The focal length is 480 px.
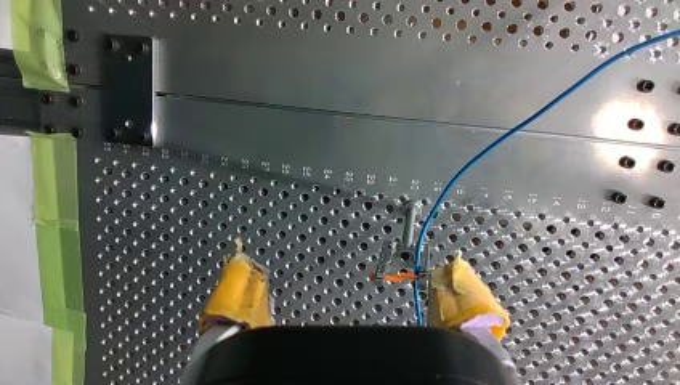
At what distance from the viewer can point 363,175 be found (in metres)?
0.436

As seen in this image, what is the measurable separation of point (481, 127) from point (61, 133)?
397 mm

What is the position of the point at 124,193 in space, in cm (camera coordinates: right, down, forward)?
(-21.6, -1.3, 48.2)

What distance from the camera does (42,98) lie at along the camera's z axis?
46.9cm

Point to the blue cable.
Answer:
(522, 125)

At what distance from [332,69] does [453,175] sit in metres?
0.139

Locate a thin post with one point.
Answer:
(409,233)

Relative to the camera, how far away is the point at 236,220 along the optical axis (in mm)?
467

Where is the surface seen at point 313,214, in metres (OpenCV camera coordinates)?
(-0.027, 0.008, 0.453)

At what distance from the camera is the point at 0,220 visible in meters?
0.515

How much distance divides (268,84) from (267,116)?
28mm

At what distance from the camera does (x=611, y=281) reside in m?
0.424

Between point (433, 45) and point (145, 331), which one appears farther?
point (145, 331)

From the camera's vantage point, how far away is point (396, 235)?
0.444 metres

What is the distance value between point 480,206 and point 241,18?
0.870ft

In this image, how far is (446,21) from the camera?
1.292 ft

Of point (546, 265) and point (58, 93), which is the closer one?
point (546, 265)

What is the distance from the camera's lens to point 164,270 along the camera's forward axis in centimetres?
49.4

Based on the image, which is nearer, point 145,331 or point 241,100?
point 241,100
